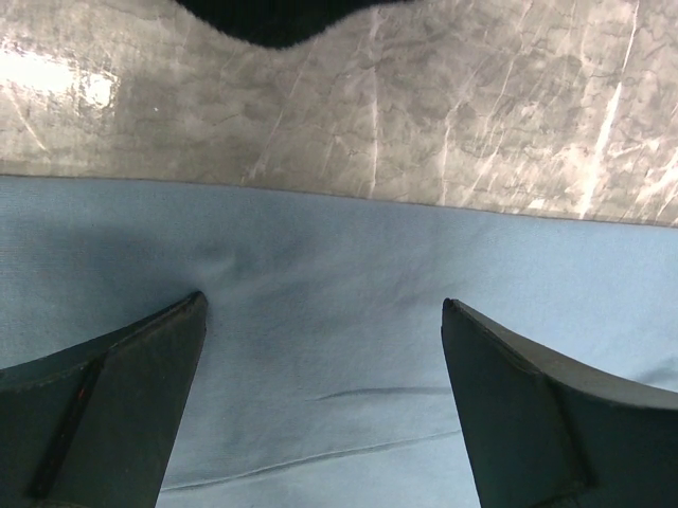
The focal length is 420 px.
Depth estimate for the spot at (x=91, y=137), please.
12.6 cm
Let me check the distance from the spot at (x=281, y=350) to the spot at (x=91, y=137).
10.3 cm
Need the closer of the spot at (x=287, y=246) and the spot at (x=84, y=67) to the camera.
The spot at (x=84, y=67)
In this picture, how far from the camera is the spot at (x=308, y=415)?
18.8 cm
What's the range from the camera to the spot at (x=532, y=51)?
17.2 cm
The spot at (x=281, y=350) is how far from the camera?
17.3 cm
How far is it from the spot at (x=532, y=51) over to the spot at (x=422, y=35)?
5.4 cm
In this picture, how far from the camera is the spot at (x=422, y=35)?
15.3 cm
